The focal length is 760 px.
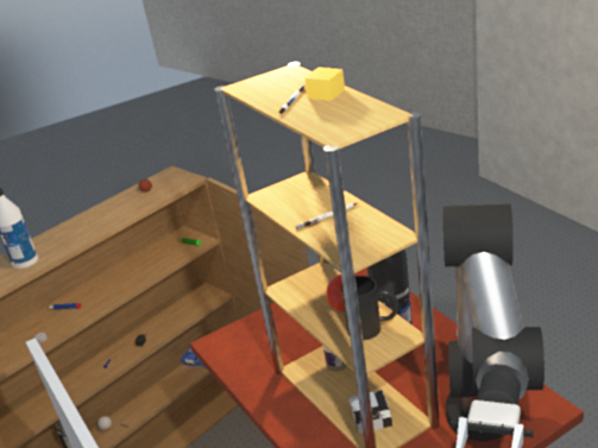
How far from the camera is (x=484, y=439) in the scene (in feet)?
4.716

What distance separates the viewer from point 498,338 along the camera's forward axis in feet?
4.134

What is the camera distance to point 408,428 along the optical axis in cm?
149.7

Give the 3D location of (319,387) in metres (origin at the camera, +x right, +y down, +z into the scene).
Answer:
(0.044, 0.354, 1.638)

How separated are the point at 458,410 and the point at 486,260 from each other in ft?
1.199

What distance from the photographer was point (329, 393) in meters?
1.617

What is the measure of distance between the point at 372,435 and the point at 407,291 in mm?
369

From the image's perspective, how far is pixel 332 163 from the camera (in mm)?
1107

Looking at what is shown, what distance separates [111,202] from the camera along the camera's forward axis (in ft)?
7.765

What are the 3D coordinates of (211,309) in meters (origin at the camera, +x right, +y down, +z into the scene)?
(-0.292, 0.287, 2.583)

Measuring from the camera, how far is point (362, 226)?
4.376 ft

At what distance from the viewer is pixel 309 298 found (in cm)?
154.7

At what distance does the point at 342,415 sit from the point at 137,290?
0.987 m

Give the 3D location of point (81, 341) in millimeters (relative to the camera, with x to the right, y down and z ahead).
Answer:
(-678, 370, 2449)

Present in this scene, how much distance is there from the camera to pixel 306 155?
1521 mm
